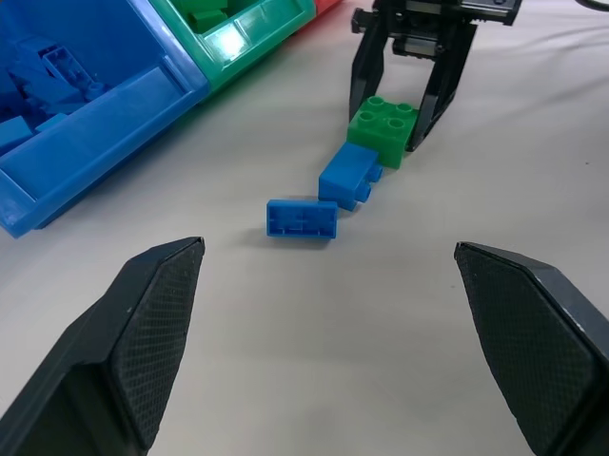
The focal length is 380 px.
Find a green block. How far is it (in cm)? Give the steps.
Location: (382, 127)
Endpoints: (352, 119), (407, 139)
Size in pixels = √((407 − 352)² + (139 − 119)²) = 59 px
Actual size ≈ 3.1 cm
Distance from the camera = focal length × actual size / size in pixels = 380 × 3.1 / 59 = 20.0 cm
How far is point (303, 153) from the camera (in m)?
0.214
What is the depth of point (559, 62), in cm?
25.9
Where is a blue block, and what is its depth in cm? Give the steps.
Location: (345, 180)
Endpoints: (329, 164), (370, 189)
Size in pixels = √((370 − 329)² + (189 − 164)²) = 48 px
Actual size ≈ 2.4 cm
Distance from the camera = focal length × actual size / size in pixels = 380 × 2.4 / 48 = 19.0 cm
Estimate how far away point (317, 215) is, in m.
0.171
